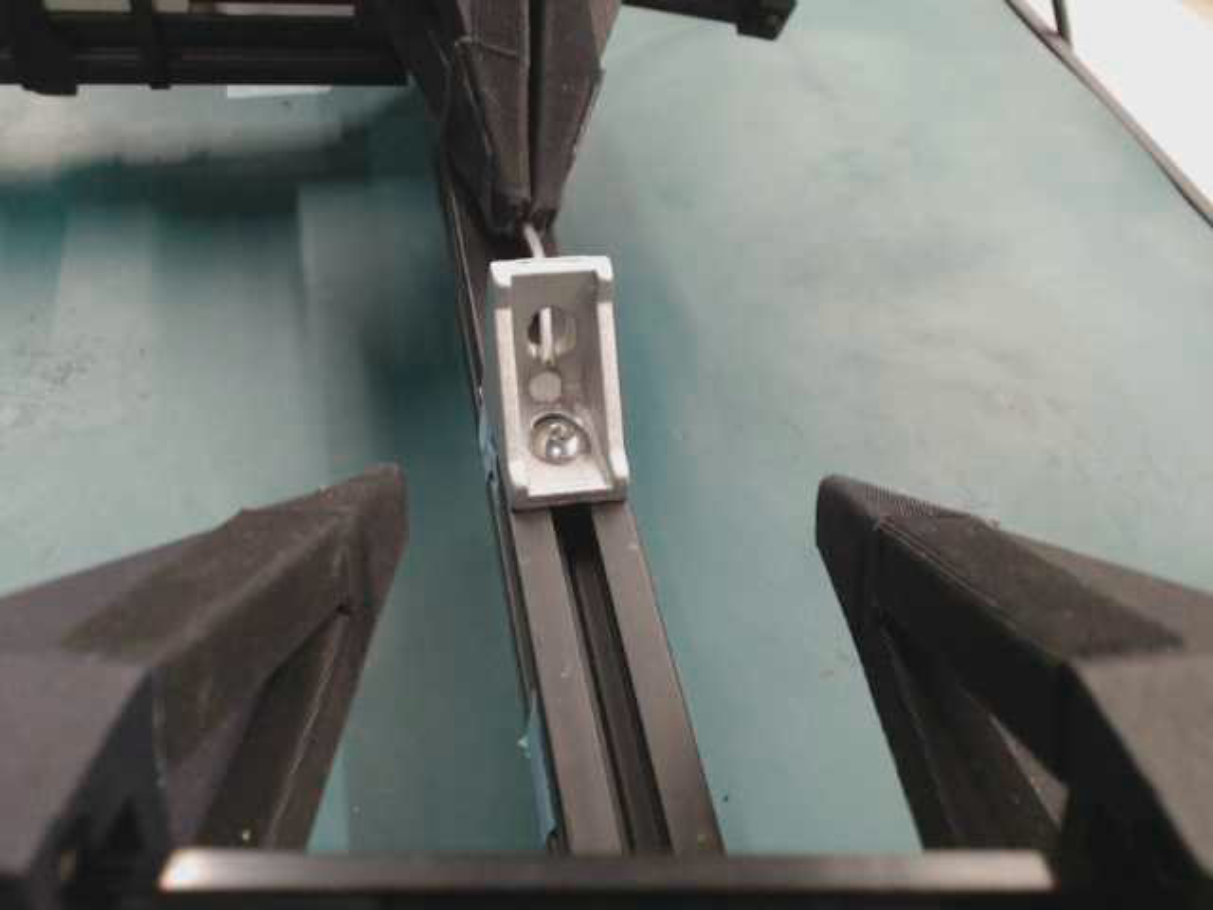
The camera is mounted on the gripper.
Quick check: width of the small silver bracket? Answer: Approx. 2.1 centimeters.
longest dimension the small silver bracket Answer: Approx. 3.8 centimeters.
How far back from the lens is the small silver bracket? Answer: Approx. 19.6 centimeters.
